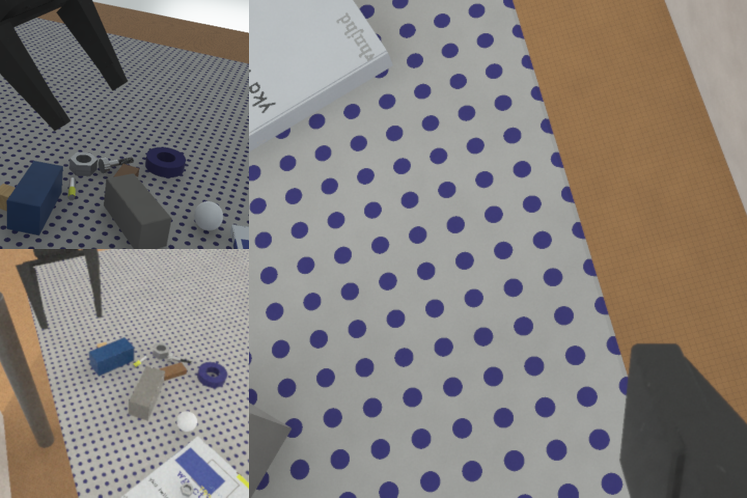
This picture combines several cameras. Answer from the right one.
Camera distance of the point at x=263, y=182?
392 mm.
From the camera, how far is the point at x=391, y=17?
414 mm.
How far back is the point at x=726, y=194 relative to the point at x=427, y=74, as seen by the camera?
862 mm.
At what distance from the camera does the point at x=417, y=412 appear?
350 mm.
